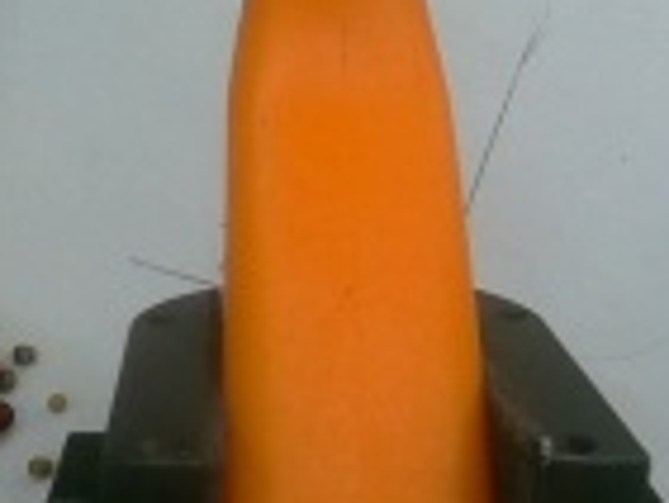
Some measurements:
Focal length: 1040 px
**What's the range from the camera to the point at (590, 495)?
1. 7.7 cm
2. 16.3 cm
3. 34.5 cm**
1

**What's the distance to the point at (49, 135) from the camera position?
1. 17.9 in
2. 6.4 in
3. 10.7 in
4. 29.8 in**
3

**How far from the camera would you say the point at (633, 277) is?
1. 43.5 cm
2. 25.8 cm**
2

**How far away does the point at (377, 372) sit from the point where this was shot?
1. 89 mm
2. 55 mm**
1

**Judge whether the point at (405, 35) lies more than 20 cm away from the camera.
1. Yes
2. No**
2

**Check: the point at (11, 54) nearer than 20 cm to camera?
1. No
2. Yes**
1

